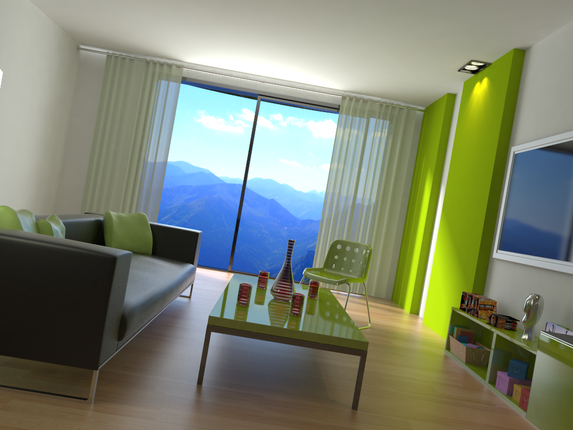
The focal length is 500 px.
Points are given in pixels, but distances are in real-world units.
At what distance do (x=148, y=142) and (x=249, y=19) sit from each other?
8.41 feet

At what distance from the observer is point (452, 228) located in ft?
16.2

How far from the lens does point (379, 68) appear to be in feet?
17.7

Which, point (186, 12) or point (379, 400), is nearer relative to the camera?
point (379, 400)

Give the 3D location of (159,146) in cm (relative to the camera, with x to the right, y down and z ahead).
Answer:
(-166, -89, 648)

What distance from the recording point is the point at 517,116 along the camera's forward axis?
4193 millimetres

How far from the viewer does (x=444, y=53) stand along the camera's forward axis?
4.64 m

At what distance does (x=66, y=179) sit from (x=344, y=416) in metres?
5.49

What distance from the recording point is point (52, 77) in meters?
5.93

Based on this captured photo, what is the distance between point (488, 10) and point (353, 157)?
121 inches

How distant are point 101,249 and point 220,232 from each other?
424 inches

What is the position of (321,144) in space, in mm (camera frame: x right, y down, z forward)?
(905, -1832, 12846)

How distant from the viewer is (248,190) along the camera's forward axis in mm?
12845

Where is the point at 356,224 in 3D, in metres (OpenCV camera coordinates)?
(0.92, 0.12, 6.58)

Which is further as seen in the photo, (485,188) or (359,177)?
(359,177)

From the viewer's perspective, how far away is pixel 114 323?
7.09 feet

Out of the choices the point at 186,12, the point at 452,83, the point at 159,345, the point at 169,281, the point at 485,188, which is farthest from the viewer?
the point at 452,83

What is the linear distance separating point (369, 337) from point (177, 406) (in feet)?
7.66

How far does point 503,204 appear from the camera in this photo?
4.10m

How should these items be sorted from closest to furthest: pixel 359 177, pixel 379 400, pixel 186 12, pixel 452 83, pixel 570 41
1. pixel 379 400
2. pixel 570 41
3. pixel 186 12
4. pixel 452 83
5. pixel 359 177

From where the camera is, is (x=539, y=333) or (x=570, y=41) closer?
(x=539, y=333)

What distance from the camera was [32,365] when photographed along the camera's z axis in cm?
234

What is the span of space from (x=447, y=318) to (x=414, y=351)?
0.89 metres
